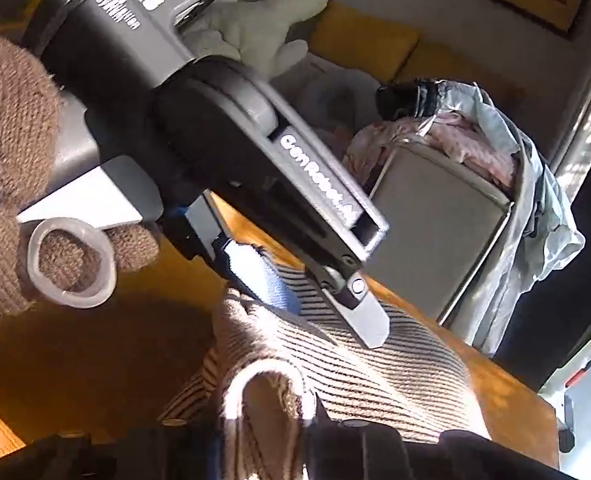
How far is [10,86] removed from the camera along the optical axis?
4.90 inches

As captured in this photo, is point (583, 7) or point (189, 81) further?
point (583, 7)

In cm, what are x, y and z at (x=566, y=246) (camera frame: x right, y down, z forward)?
(65.2, -0.1, 98.8)

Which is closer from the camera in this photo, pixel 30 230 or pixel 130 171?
pixel 30 230

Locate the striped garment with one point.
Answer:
(357,369)

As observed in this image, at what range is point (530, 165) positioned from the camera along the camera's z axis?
0.843 metres

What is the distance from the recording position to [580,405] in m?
1.888

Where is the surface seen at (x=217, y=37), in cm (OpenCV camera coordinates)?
(-27.4, -75.3, 158.9)

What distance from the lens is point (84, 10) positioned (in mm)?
127

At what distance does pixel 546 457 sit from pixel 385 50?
151.1cm

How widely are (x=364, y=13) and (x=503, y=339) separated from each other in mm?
1236

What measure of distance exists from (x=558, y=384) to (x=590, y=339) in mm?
218

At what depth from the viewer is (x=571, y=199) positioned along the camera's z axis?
1072mm

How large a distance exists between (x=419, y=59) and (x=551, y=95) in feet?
1.598

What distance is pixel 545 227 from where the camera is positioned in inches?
37.02

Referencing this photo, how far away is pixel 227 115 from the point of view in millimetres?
134

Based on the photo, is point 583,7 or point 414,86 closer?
point 414,86

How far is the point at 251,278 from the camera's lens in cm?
24.6
